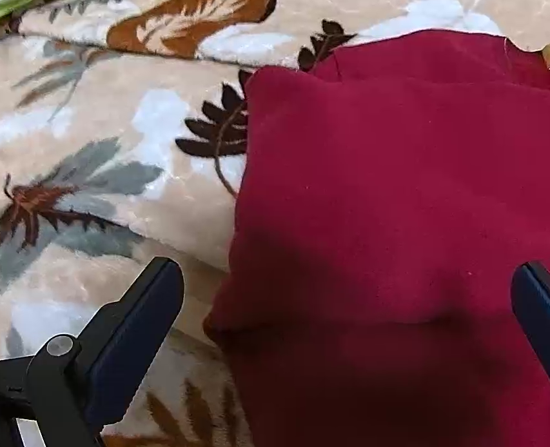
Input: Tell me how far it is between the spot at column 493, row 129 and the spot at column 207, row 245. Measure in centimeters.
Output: ~15.0 cm
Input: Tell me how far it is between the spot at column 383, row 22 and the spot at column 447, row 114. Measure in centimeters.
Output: ~14.0 cm
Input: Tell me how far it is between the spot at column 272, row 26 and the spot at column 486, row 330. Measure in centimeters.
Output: ~24.9 cm
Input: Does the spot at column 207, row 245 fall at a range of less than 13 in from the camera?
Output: Yep
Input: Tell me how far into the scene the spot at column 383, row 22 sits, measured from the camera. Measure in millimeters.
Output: It's roughly 269 mm from the lens.
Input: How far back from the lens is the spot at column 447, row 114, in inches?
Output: Depth: 6.8 in.
